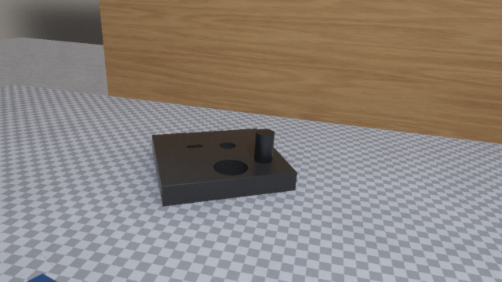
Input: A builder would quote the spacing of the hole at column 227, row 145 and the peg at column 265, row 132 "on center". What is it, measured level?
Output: Approximately 2.0 in
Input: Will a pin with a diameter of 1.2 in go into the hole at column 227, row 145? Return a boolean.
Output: False
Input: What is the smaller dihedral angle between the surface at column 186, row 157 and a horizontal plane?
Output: Approximately 0°
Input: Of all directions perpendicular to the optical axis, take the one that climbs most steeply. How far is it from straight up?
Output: Approximately 23°
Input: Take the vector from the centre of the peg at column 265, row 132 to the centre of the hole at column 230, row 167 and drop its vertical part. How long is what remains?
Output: Approximately 1.5 in
